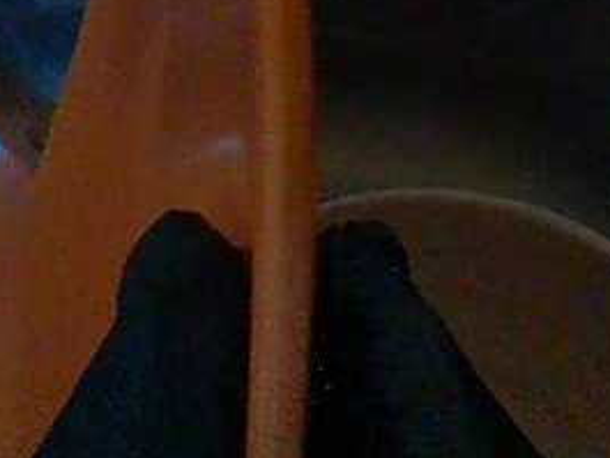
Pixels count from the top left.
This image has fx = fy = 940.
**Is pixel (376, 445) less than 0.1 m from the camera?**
yes

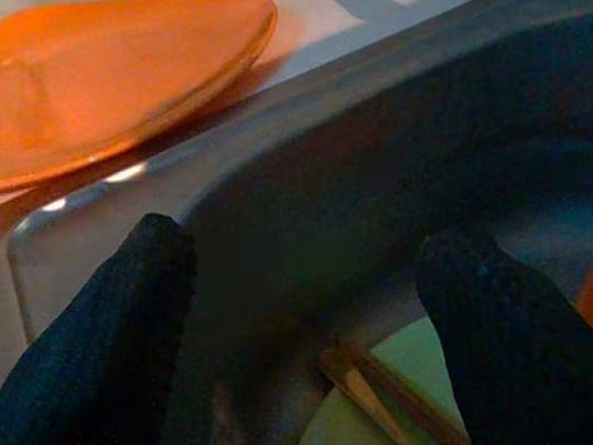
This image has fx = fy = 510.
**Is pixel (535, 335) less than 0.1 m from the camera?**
yes

